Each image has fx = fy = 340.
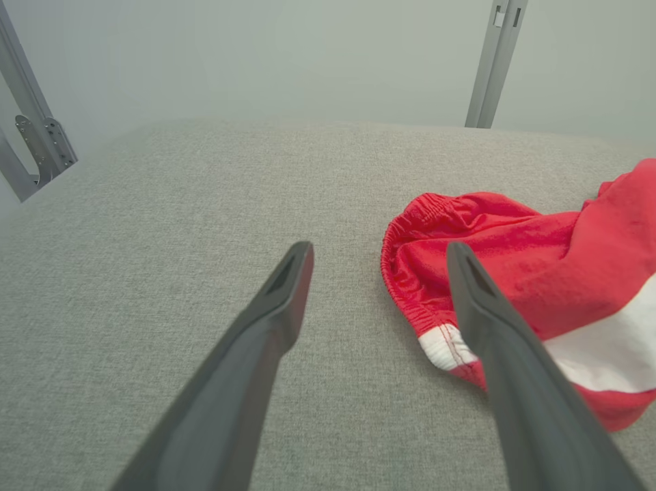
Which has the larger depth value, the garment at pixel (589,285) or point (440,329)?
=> Point (440,329).
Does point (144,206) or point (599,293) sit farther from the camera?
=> Point (144,206).
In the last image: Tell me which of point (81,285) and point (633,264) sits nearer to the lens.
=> Point (633,264).
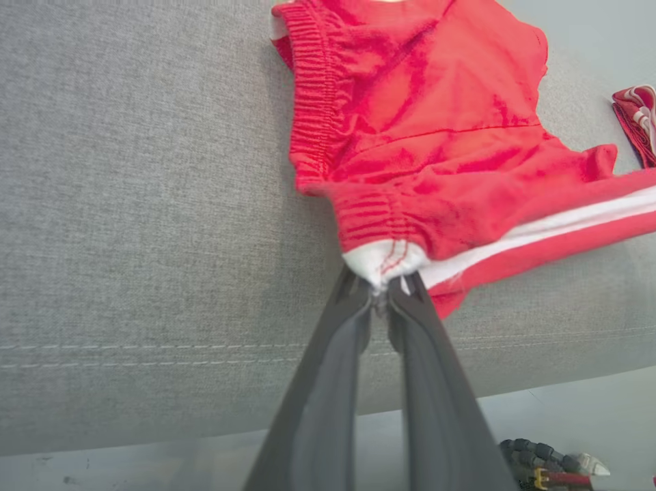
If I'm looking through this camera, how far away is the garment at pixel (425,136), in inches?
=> 7.7 inches.
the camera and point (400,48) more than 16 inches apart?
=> No.
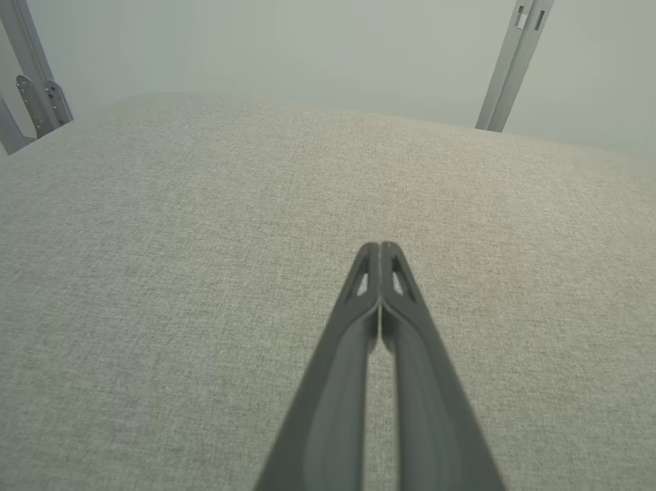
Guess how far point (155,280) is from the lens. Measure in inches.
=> 8.2 inches.
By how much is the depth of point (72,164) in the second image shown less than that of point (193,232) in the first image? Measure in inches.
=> 5.2 inches.
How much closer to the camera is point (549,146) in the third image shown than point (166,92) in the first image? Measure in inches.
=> 14.6 inches.
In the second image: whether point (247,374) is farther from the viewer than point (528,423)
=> No.
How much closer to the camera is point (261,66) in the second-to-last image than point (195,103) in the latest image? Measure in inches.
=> 9.2 inches.
